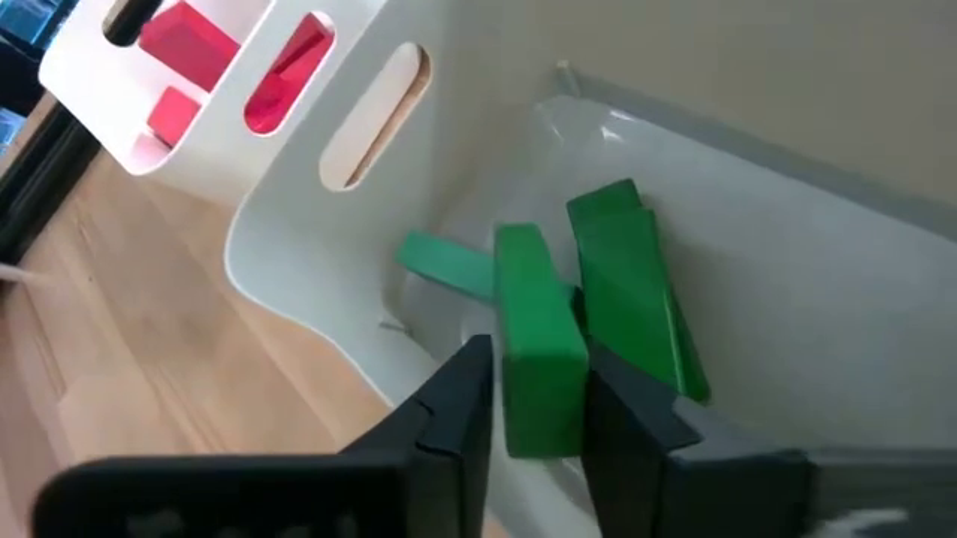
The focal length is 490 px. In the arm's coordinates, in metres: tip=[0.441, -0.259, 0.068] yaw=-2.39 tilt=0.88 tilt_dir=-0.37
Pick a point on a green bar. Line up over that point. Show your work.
Green bar: at (540, 351)
Where the gripper would land: (535, 351)
Error right in the image ≈ 0.010 m
Error up in the image ≈ -0.007 m
Image right, in the arm's axes = (cos(yaw), sin(yaw)) = (cos(-2.39), sin(-2.39)) = (-0.731, -0.683)
Image up, in the arm's axes = (-sin(yaw), cos(yaw)) = (0.683, -0.731)
Move = error right × image right + error up × image up = 0.010 × (-0.731, -0.683) + (-0.007) × (0.683, -0.731) = (-0.012, -0.002) m
Goal = tip + move = (0.441, -0.259) + (-0.012, -0.002) = (0.429, -0.261) m
Length of the move = √((-0.012)² + (-0.002)²) = 0.012 m
Lined up to begin with (within 0.02 m)? 0.012 < 0.02, so yes
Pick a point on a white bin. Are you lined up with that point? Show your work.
White bin: at (299, 256)
Where the gripper would land: (535, 351)
Error right in the image ≈ -0.089 m
Error up in the image ≈ 0.044 m
Image right, in the arm's axes = (cos(yaw), sin(yaw)) = (cos(-2.39), sin(-2.39)) = (-0.731, -0.683)
Image up, in the arm's axes = (-sin(yaw), cos(yaw)) = (0.683, -0.731)
Move = error right × image right + error up × image up = -0.089 × (-0.731, -0.683) + 0.044 × (0.683, -0.731) = (0.095, 0.029) m
Goal = tip + move = (0.441, -0.259) + (0.095, 0.029) = (0.536, -0.230) m
Length of the move = √(0.095² + 0.029²) = 0.099 m
Lined up (within 0.02 m)? 0.099 ≥ 0.02, so no
